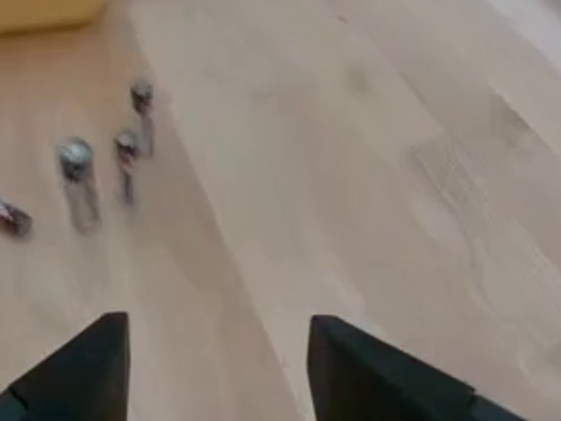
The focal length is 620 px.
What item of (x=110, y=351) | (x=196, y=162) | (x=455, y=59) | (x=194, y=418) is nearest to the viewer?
(x=110, y=351)

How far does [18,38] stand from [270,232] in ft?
0.68

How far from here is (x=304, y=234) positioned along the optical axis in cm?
29.4

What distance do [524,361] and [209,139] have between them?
0.18 metres

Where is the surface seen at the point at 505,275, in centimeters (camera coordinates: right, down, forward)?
(9.8, 3.0, 29.6)

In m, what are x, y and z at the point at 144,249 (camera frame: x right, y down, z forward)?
(-0.063, 0.018, 0.275)

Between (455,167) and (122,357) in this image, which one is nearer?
(122,357)

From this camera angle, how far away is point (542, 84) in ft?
1.28

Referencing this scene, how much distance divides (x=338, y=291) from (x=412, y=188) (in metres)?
0.08

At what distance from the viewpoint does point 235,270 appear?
27.6 centimetres

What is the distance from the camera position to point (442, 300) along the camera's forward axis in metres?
0.28

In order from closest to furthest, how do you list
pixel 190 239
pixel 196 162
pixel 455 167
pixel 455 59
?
pixel 190 239
pixel 196 162
pixel 455 167
pixel 455 59

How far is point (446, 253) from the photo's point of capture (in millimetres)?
300

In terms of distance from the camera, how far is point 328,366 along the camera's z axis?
0.10 metres

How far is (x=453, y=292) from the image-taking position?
0.28 meters

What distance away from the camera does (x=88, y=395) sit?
0.07 meters

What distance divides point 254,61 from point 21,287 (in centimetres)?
19.6

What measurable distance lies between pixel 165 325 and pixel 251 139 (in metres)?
0.12

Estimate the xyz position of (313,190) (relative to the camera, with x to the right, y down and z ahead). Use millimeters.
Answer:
(15, -10, 312)

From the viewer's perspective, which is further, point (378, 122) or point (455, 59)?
point (455, 59)

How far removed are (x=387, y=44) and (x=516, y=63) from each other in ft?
0.25

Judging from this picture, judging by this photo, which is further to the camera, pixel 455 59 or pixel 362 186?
pixel 455 59

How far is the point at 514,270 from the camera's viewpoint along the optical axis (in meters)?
0.30
